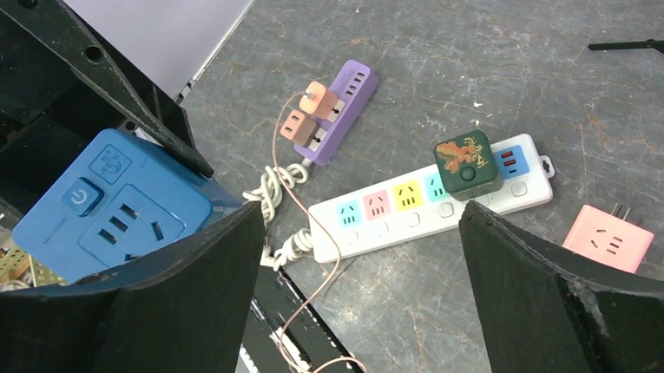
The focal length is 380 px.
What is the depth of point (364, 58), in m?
0.582
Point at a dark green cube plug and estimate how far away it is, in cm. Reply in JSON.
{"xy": [463, 156], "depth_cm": 38.5}
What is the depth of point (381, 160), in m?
0.524
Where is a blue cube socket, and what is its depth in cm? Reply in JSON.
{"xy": [126, 203], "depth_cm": 15.5}
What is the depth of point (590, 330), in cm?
6.3
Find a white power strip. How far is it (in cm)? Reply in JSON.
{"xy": [371, 219], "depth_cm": 47.6}
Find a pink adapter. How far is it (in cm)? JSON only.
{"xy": [604, 238], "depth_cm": 34.0}
